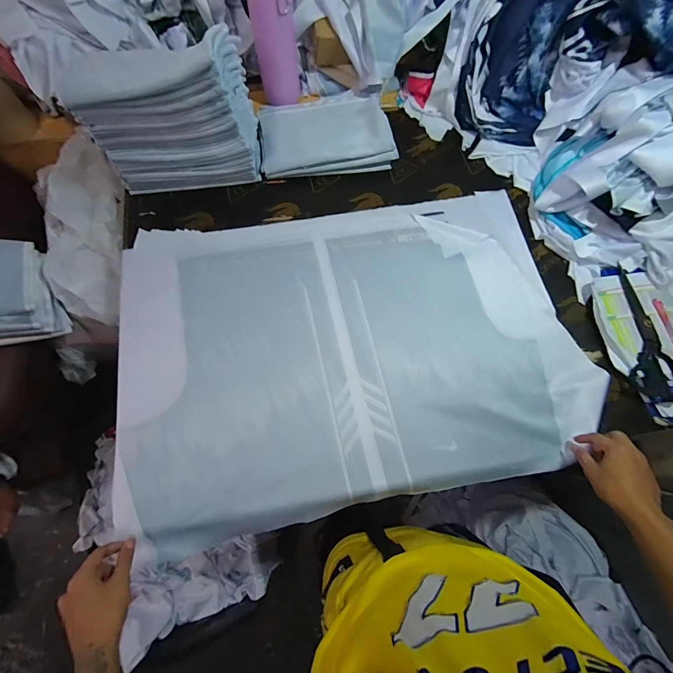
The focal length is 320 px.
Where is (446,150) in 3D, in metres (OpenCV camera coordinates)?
(0.280, -0.475, 0.812)

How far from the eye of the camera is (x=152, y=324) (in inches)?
25.93

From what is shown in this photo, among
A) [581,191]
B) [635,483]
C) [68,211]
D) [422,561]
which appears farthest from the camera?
[68,211]

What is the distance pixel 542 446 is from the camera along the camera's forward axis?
589 millimetres

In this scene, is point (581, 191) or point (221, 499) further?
point (581, 191)

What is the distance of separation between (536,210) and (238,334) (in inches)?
28.91

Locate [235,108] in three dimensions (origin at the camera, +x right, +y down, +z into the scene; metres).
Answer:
(-0.190, -0.428, 0.597)

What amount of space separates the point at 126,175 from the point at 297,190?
0.363 m

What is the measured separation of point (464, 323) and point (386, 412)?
0.251 metres

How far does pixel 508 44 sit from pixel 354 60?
0.343 m

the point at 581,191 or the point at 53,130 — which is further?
the point at 53,130

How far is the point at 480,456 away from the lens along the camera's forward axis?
22.99 inches

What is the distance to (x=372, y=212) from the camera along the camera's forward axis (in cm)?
74.3

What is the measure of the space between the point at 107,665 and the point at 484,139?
3.844ft

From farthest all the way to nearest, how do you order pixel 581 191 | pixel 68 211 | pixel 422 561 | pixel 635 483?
pixel 68 211
pixel 581 191
pixel 635 483
pixel 422 561

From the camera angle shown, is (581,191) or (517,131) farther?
(517,131)

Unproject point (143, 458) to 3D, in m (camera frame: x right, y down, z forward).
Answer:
(-0.341, 0.215, 0.562)

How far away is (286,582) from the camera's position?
114.8 cm

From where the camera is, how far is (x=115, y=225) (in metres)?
0.765

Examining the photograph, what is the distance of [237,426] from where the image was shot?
23.40 inches

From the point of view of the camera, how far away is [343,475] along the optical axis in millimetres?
572

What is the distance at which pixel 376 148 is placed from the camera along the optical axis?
73.3cm

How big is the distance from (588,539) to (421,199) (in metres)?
1.137
